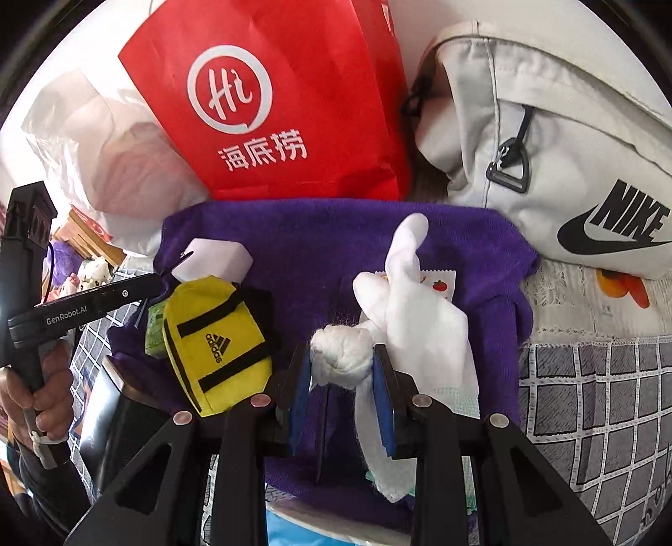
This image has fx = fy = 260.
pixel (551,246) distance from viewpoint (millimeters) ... 154
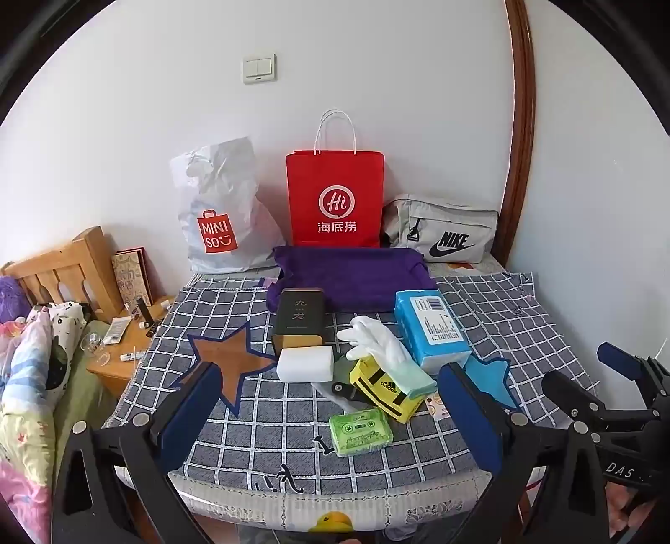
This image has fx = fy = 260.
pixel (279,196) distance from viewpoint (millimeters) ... 687
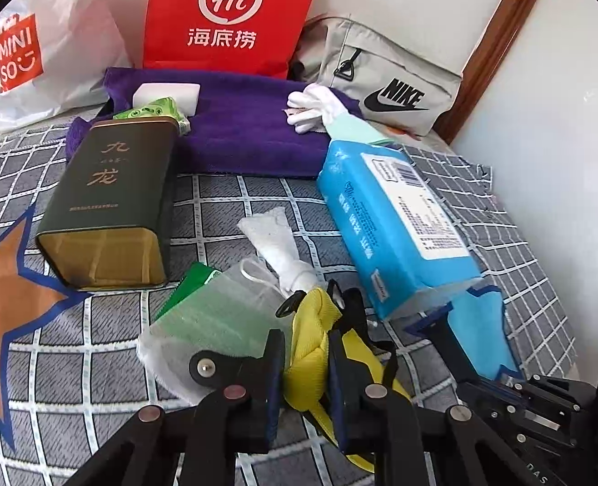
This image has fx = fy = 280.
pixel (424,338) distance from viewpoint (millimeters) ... 200
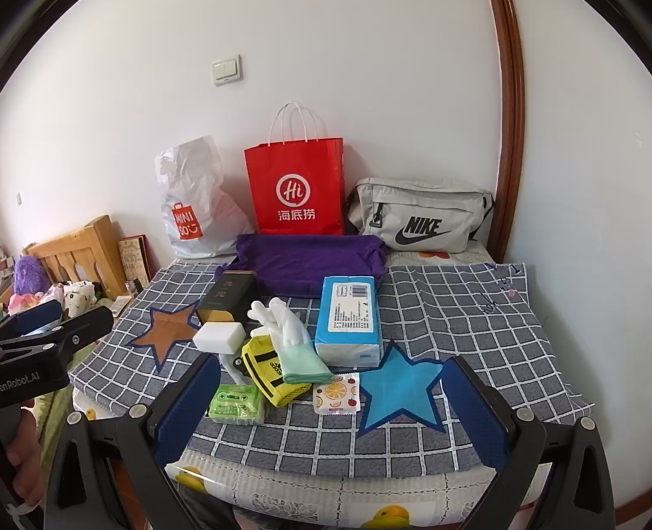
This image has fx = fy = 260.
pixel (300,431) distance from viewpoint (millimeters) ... 284
